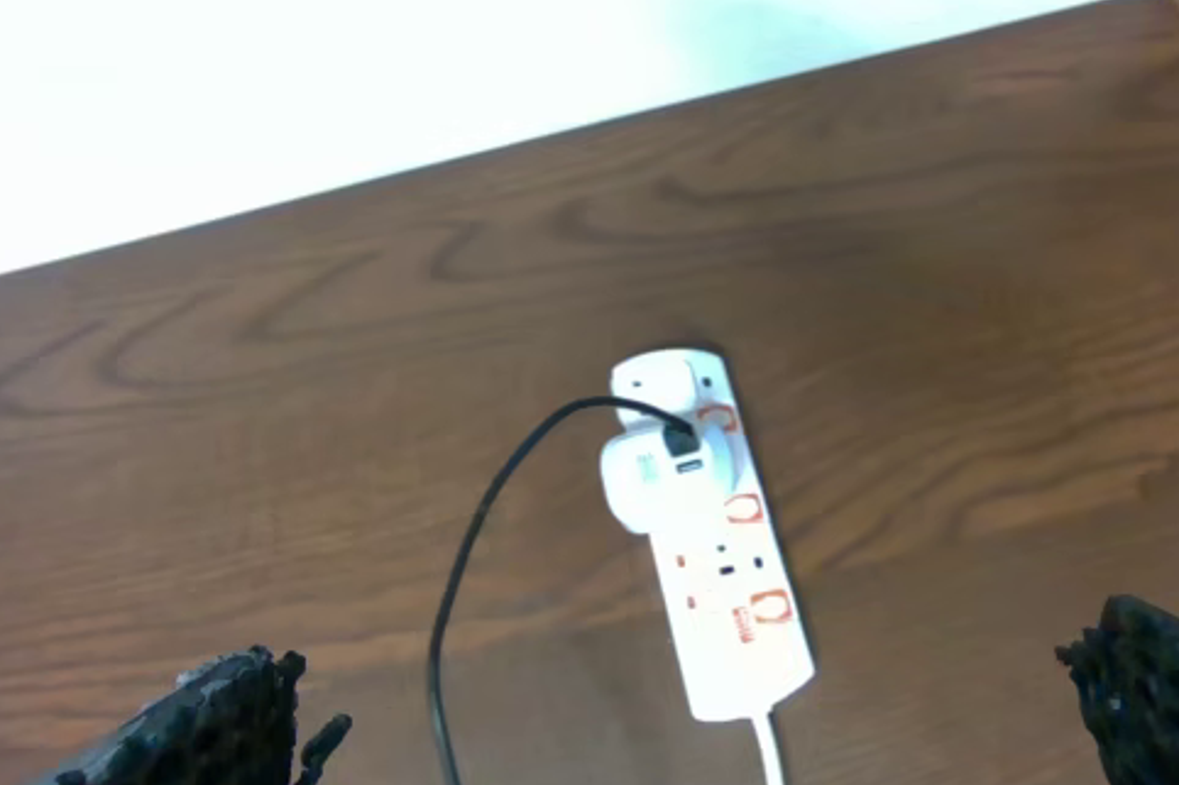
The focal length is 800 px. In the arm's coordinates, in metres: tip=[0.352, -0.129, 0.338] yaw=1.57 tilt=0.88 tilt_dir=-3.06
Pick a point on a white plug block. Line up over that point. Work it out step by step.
White plug block: at (744, 654)
Spot straight below the gripper: (725, 763)
Offset right in the image ≈ 0.012 m
Offset up in the image ≈ 0.050 m
Image right, in the arm's axes = (cos(yaw), sin(yaw)) = (cos(1.57), sin(1.57)) = (0.001, 1.000)
Image up, in the arm's axes = (-sin(yaw), cos(yaw)) = (-1.000, 0.001)
Move = offset right · image right + offset up · image up = 0.012 · (0.001, 1.000) + 0.050 · (-1.000, 0.001) = (-0.050, 0.012) m
New position = tip + move = (0.352, -0.129) + (-0.050, 0.012) = (0.302, -0.117) m
Length of the move = √((-0.050)² + 0.012²) = 0.051 m
Already lined up (within 0.02 m)? 0.051 ≥ 0.02, so no
